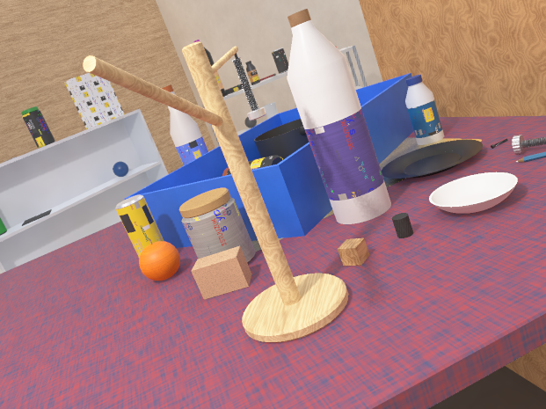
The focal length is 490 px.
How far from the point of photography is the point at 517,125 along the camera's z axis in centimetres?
91.6

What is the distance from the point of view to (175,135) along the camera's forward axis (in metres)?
1.271

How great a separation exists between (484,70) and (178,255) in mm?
851

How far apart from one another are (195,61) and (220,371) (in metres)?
0.309

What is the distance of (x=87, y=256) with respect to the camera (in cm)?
116.9

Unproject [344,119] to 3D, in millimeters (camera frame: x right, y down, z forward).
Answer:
(100, -119, 700)

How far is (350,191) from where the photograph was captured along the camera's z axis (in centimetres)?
72.9

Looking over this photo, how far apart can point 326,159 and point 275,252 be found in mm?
241

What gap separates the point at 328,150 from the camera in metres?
0.717

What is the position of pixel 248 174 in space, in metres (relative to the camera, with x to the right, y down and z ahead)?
(-0.025, -0.031, 0.507)

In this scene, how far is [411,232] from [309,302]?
18.3 cm

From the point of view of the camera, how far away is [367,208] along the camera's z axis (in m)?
0.735

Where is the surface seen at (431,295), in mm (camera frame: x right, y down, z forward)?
(156, 90, 494)

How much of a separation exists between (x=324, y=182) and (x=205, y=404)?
1.309ft

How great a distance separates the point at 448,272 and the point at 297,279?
174mm

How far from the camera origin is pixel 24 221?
191.4 cm

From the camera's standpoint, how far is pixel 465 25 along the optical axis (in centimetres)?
118.1

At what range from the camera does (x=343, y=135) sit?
0.705 m
